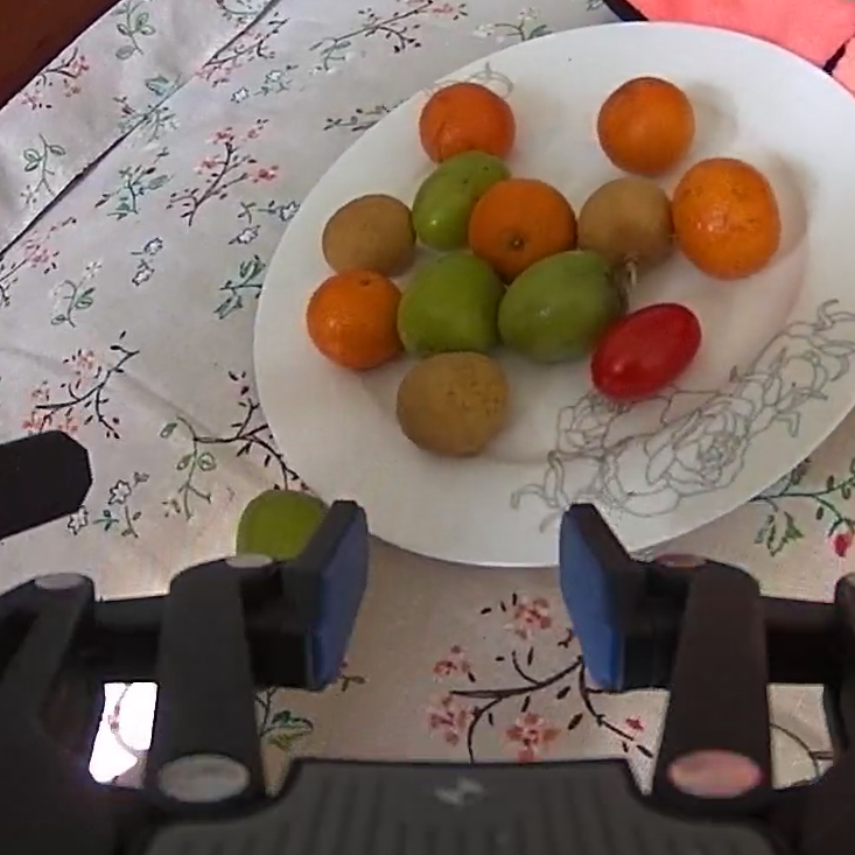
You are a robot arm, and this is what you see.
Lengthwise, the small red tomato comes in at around 31 mm.
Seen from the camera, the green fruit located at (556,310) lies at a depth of 228 mm.
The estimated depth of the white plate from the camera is 212 mm.
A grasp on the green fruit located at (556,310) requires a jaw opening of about 34 mm.
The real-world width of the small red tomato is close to 20 mm.
